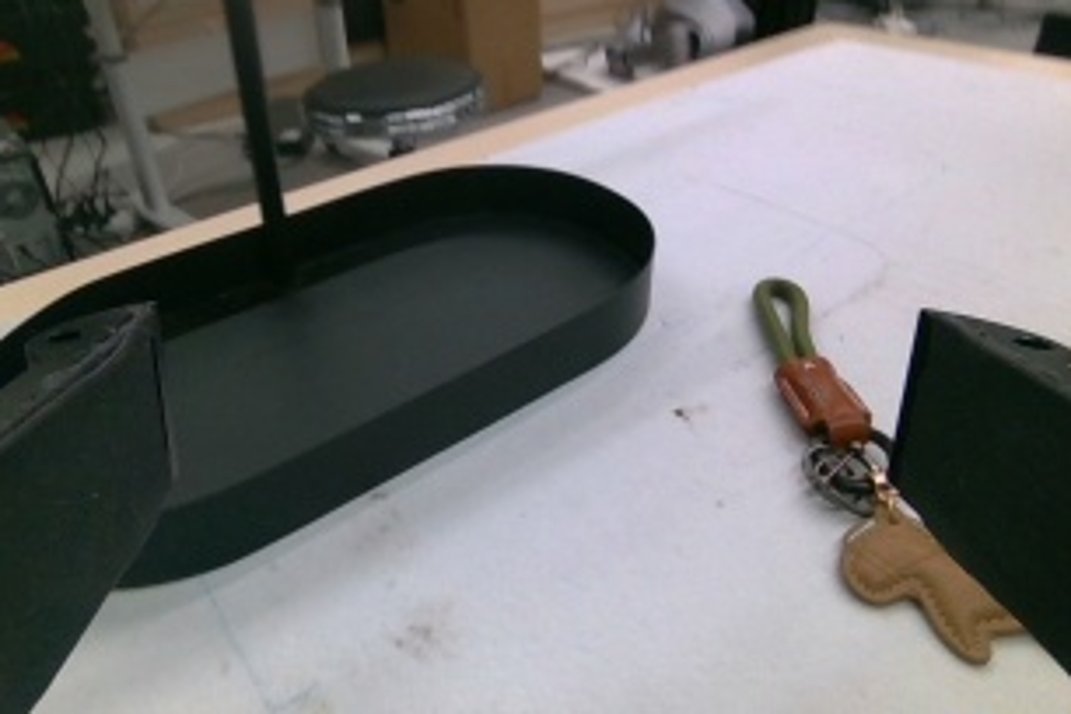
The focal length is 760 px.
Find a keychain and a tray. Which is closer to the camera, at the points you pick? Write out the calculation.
Keychain: pixel (901, 565), depth ≈ 21.6 cm
Tray: pixel (463, 288), depth ≈ 36.3 cm
Compare the depths: 21.6 < 36.3
Closer to the camera: keychain
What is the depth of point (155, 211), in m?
1.834
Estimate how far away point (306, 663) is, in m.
0.207
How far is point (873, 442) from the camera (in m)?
0.256
